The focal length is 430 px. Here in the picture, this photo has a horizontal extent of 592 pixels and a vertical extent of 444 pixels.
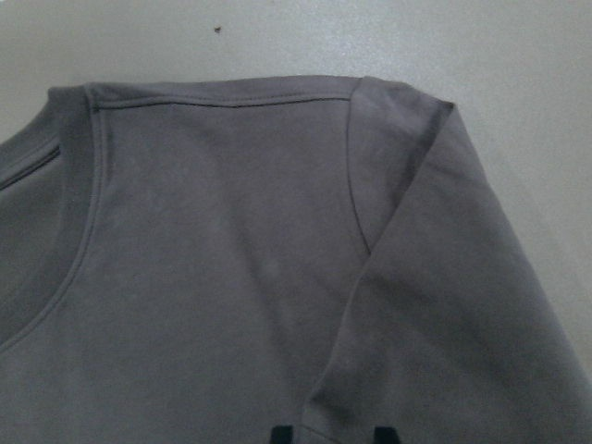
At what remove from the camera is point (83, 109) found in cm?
21.8

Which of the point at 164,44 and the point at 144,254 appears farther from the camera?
the point at 164,44

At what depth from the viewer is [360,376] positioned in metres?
0.17

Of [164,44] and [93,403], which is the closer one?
[93,403]

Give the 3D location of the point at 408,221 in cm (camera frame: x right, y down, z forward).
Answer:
(4.8, 0.0, 18.4)

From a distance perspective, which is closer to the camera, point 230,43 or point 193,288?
point 193,288

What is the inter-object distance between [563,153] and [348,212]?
0.09 meters

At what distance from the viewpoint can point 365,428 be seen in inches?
6.68

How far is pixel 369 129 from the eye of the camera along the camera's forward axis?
195 mm

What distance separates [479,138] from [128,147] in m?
0.17

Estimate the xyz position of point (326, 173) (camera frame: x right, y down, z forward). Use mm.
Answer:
(13, -21, 194)

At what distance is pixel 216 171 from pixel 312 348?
0.299ft

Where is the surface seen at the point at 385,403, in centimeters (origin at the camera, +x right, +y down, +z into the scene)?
(3.5, 7.3, 17.1)

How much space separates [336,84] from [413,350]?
0.12 meters

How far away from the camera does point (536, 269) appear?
0.17m

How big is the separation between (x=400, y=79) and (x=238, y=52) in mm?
80

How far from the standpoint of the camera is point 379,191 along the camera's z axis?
0.619 ft

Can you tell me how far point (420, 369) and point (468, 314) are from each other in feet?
0.10

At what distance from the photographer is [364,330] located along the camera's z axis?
17.8 cm

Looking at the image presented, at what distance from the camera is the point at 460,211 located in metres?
0.18

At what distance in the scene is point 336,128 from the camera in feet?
0.65
